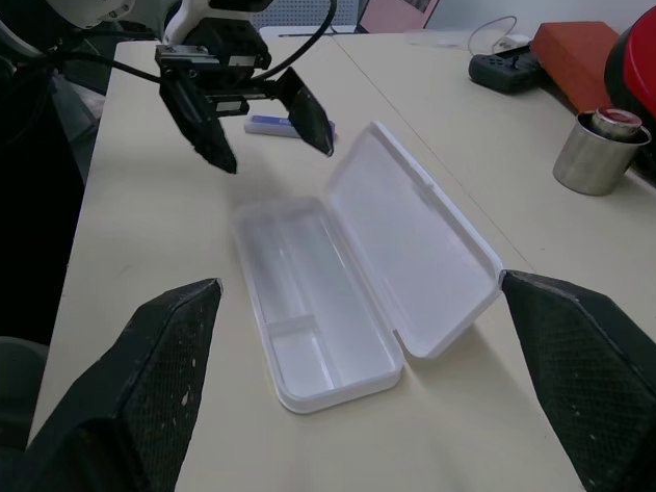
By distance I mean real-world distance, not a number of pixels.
line length the spot at (641, 127) to the spot at (44, 58): 579 millimeters
how much farther the spot at (488, 229) is than the spot at (474, 243): 163 millimeters
the spot at (409, 425) distance to camera: 258 millimeters
proximity winner the spot at (106, 113) vs the spot at (44, 58): The spot at (44, 58)
